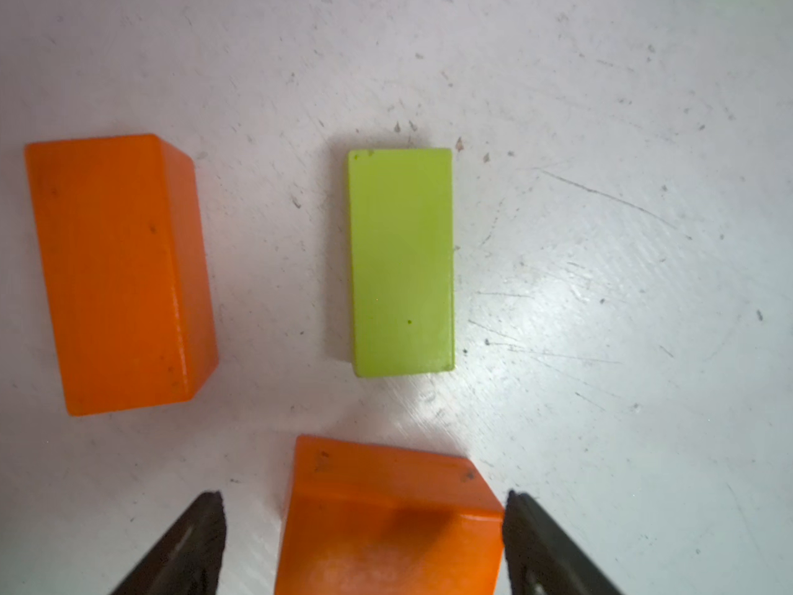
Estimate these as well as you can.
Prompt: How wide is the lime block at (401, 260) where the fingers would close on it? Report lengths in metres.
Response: approximately 0.029 m

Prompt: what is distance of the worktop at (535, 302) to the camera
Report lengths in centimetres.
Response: approximately 13.9 cm

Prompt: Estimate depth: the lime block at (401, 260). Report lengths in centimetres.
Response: approximately 11.7 cm

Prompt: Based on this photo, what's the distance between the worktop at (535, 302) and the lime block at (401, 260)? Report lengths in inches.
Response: approximately 2.1 in

